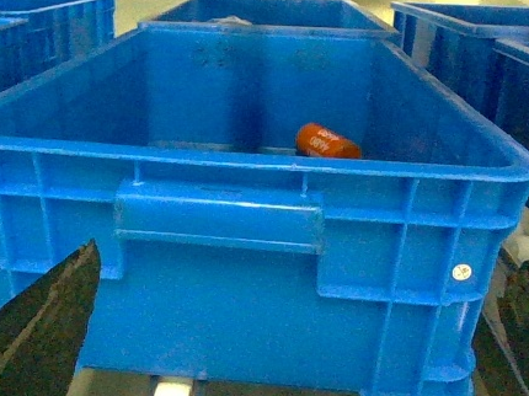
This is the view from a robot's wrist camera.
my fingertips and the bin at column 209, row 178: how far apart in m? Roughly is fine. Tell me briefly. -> Around 0.15 meters, I'd say.
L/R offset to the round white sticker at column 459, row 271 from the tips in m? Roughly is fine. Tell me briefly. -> My estimate is 0.11 meters to the right.
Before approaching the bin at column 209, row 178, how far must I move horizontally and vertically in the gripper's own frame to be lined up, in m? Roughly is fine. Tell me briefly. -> It's 0.03 meters to the left and 0.06 meters down.
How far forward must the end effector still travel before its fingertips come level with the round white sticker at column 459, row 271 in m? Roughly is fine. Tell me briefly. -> The round white sticker at column 459, row 271: 0.12 meters.
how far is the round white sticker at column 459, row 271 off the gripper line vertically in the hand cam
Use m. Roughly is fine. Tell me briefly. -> About 0.12 meters down.
